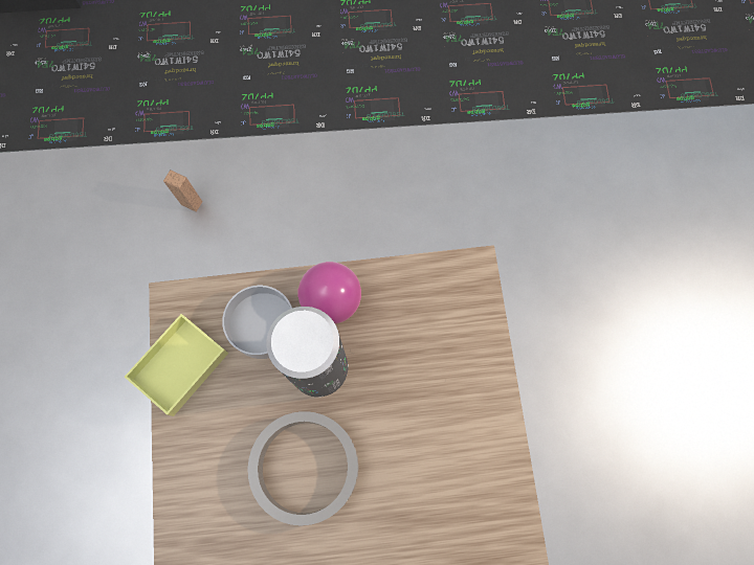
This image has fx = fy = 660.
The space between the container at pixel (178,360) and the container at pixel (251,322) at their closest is 8 mm.
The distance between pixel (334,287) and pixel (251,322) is 96 mm.
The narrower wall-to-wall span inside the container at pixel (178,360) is 49 mm.
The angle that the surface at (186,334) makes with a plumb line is 90°.
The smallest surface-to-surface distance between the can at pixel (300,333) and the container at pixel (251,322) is 8 mm.
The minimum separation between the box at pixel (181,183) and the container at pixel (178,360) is 106 mm.
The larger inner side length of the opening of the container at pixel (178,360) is 70 mm.
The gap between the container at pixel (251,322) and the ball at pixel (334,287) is 8 mm.
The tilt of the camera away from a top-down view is 16°.
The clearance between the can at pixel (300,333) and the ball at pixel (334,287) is 10 mm.
